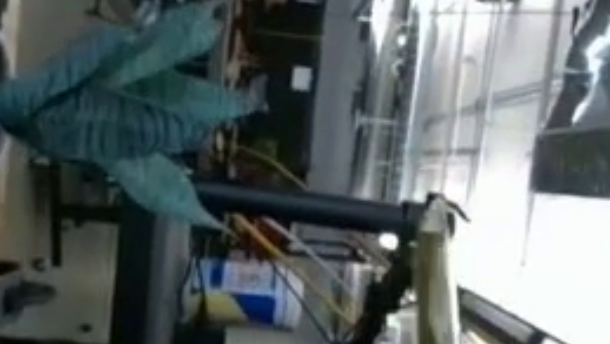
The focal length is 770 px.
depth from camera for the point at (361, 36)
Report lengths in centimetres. 524.9
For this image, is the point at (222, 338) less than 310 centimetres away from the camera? yes
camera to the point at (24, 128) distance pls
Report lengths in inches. 19.4
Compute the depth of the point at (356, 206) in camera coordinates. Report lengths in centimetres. 110.0
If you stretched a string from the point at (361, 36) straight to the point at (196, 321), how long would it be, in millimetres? 4150
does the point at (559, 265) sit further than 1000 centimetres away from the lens no
